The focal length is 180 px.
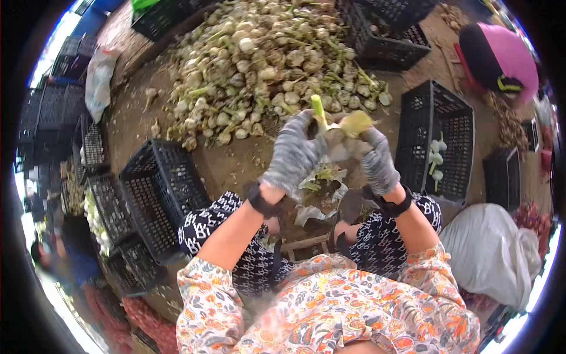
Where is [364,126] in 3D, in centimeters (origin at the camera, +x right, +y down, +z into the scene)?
(10.2, -7.3, 22.5)

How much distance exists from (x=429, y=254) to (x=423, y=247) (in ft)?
0.072

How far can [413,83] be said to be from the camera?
0.664 meters

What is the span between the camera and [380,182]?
238 mm

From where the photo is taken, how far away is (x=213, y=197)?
76.4 cm

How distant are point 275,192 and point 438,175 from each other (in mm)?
819

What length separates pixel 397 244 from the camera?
0.357 metres

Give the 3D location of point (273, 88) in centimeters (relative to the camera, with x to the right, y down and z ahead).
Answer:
(-5.7, -32.9, 59.5)

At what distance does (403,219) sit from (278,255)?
13.76 inches

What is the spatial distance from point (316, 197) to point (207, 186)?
1.571 ft

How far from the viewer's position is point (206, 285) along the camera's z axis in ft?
0.739

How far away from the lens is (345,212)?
2.216 ft

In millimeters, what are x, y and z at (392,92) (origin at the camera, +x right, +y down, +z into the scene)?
(481, -406, 673)

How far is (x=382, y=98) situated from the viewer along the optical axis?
64.8 centimetres

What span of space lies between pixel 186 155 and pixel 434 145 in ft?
3.741

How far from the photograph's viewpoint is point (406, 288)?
7.97 inches

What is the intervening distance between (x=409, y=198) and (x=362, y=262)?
0.888ft

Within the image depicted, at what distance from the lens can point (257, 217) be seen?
0.876 ft
